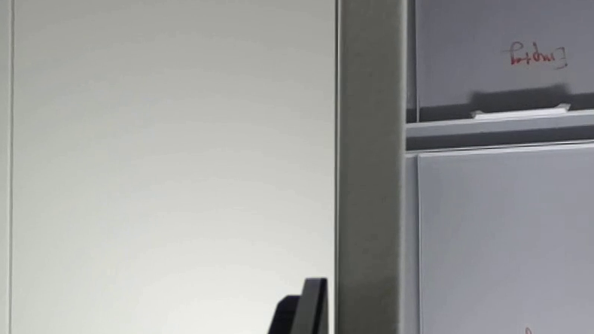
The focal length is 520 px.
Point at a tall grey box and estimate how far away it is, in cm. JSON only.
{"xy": [530, 249], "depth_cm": 74.0}
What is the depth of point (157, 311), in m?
0.865
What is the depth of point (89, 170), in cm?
90.1
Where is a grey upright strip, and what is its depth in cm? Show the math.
Position in the image: (369, 188)
Endpoints: (337, 174), (404, 176)
Apparent size = √((404 - 337)² + (176 - 174)²) = 67 px
Real size ≈ 1.8 cm
Depth = focal length × real size / apparent size = 520 × 1.8 / 67 = 14.0 cm
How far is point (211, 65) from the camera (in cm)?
83.7
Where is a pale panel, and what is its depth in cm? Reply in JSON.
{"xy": [172, 188], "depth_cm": 85.6}
